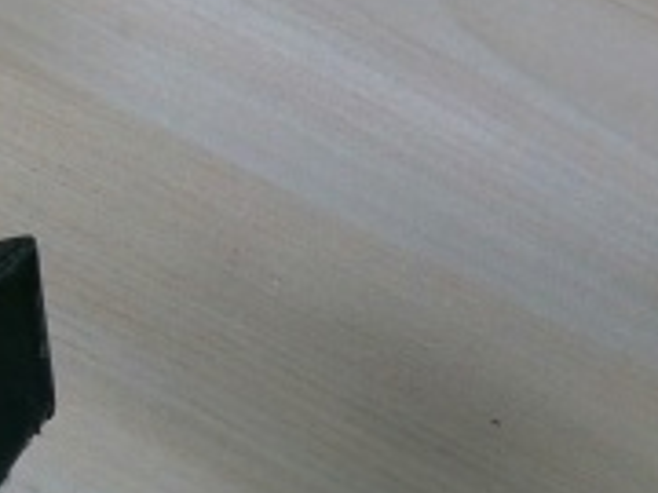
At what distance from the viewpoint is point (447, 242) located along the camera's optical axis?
0.17m

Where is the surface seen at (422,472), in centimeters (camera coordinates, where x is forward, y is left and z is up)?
(16.1, -1.9, -4.6)

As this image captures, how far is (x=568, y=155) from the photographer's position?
6.88 inches

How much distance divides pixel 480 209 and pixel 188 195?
2.50 inches

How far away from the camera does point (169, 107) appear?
0.18m

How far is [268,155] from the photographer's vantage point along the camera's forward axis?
0.17m

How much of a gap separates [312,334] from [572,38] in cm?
9.0

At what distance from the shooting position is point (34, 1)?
0.18 metres

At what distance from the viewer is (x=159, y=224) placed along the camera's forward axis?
0.17 m

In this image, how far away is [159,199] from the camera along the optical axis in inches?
6.79

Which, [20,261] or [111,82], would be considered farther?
[111,82]

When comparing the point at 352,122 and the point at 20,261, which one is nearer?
the point at 20,261

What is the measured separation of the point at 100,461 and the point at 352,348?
55mm

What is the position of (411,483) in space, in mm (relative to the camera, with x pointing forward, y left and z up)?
(161, -17, -48)

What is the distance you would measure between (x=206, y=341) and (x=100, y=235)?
0.03 m

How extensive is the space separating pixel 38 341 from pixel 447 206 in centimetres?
10.3

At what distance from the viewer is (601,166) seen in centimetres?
17.4

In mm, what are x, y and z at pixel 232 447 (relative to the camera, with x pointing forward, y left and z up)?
(162, 19, -40)

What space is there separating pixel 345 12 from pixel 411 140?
34 millimetres

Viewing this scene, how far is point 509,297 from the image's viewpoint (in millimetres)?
168

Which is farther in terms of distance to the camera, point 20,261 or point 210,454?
point 210,454
